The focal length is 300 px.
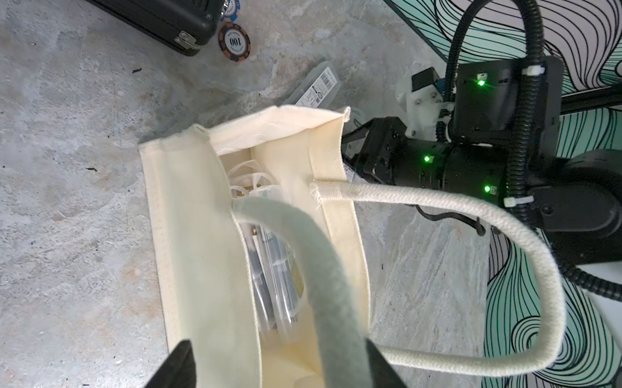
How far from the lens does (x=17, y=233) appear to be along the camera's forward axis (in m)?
0.209

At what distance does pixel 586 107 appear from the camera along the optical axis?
76.8 centimetres

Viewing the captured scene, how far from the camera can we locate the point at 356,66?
0.488 metres

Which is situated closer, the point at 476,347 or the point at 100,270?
the point at 100,270

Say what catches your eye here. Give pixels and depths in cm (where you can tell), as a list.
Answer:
- bag handle [334, 322]
- poker chip [233, 42]: 33.8 cm

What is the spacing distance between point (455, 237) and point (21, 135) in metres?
0.721

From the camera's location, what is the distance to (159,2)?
23.2 centimetres

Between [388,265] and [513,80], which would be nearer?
[513,80]

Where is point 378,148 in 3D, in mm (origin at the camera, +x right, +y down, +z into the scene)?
(70, -46, 333)

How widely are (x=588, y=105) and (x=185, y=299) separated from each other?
93.3cm

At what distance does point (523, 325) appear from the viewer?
0.761 m

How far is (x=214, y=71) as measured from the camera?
1.049ft

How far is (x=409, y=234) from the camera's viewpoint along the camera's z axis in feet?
1.882

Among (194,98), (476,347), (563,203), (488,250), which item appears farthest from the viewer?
(488,250)

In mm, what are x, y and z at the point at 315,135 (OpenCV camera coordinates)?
(2, -46, 253)

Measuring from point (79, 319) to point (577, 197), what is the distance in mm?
385

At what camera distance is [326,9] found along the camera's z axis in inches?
17.46
